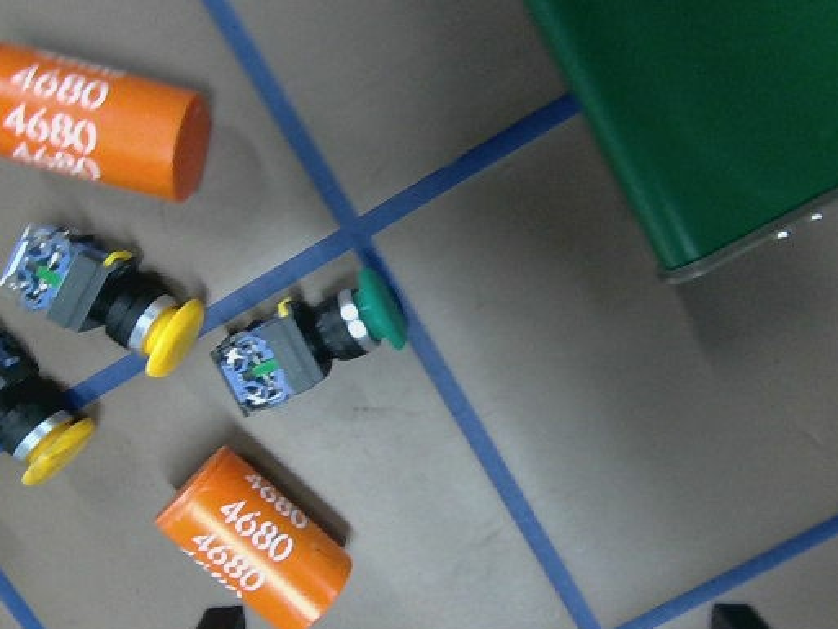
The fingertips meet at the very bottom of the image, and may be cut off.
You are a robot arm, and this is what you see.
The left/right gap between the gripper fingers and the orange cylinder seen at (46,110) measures 15 centimetres to the left.
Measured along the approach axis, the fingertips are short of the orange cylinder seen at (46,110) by 14 centimetres.
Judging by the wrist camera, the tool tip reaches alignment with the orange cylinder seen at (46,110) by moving up.
